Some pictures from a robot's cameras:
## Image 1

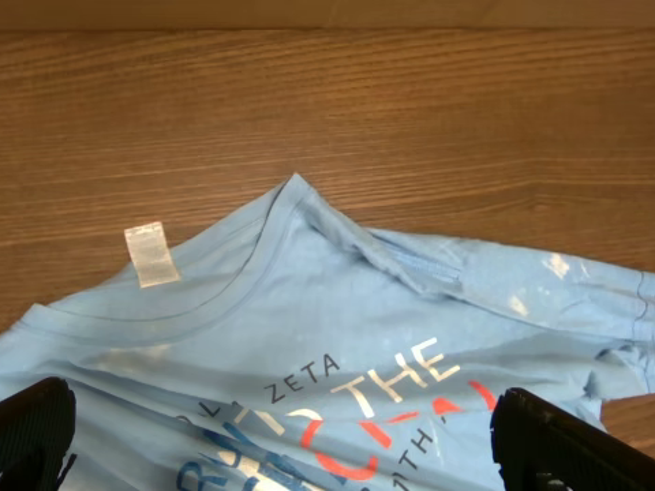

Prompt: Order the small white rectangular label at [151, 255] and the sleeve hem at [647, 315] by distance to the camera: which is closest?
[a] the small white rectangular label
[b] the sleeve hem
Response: [a] the small white rectangular label

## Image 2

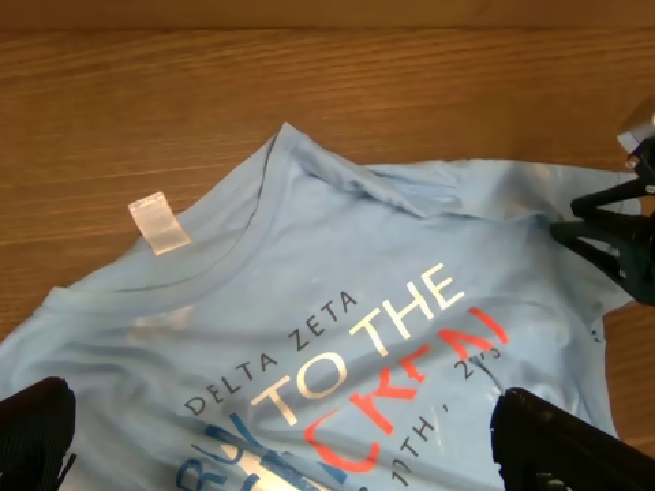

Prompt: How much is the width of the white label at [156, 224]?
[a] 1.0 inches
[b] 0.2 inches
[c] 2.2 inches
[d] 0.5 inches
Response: [a] 1.0 inches

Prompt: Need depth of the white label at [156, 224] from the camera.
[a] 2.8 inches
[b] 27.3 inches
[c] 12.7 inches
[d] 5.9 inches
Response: [c] 12.7 inches

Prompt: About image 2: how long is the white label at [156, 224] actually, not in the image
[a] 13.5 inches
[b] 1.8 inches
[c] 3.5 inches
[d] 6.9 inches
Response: [b] 1.8 inches

